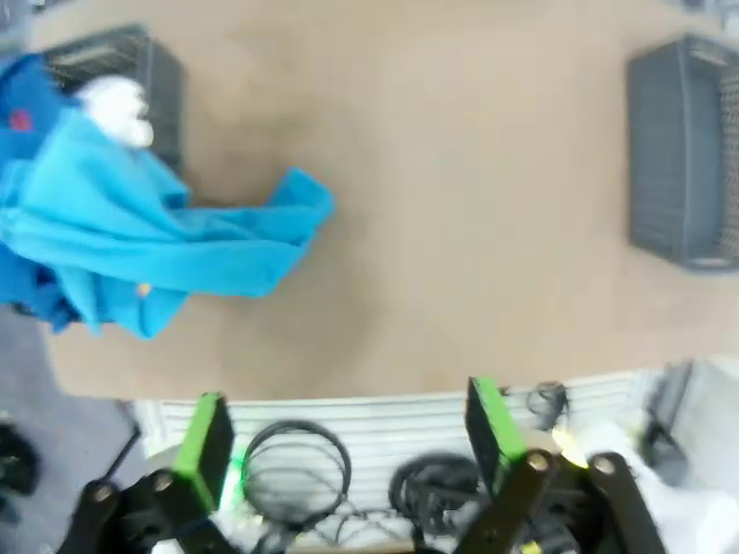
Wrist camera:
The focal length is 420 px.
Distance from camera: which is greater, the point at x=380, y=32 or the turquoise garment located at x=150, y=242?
The point at x=380, y=32
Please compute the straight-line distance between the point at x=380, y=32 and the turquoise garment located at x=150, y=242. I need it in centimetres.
Approx. 34.6 cm
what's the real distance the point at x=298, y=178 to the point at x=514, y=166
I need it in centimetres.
Approx. 26.1 cm
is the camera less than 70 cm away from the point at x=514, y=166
Yep
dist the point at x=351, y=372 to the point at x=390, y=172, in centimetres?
Approx. 25.8 cm
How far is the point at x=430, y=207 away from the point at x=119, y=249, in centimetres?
Approx. 34.1 cm
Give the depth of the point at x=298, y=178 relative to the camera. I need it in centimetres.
Approx. 46.9 cm
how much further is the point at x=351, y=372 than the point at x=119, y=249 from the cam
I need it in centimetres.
Approx. 24.5 cm
